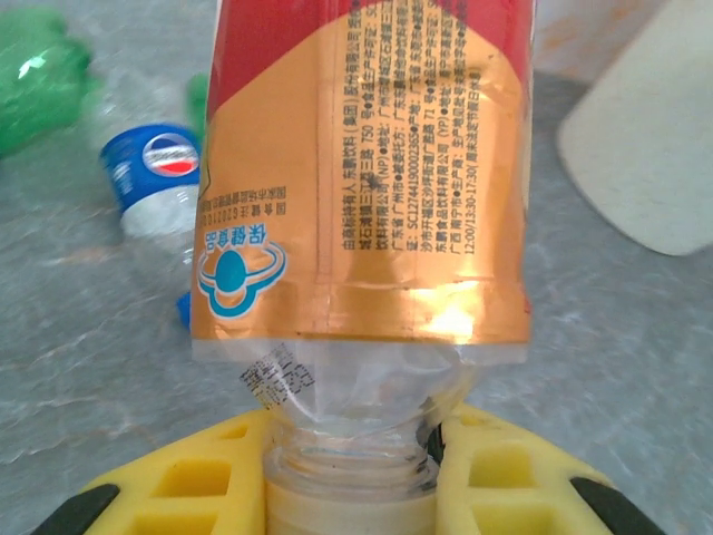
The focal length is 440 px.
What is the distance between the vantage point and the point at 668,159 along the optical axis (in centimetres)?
41.2

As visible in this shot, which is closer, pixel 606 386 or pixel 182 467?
pixel 182 467

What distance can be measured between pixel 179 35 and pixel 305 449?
16.17 inches

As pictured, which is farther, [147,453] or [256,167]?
[147,453]

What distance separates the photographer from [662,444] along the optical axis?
34.5 centimetres

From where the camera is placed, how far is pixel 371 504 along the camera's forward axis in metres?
0.061

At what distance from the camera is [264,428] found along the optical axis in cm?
8.0

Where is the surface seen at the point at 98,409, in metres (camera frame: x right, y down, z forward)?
(-0.125, 0.070, 0.216)

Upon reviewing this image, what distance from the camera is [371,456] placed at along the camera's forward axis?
6.4 cm

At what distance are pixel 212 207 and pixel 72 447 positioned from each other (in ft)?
0.670

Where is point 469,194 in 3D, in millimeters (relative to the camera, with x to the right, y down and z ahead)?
(15, -9, 55)

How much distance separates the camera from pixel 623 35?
641 millimetres

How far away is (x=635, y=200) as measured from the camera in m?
0.450

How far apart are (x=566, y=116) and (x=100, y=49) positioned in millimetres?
537

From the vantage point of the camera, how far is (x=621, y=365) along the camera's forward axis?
0.373 meters

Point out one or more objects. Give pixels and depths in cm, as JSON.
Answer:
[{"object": "blue cap", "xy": [156, 178], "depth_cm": 23.0}]

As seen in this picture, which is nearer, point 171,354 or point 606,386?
point 171,354

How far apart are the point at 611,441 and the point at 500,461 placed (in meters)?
0.324
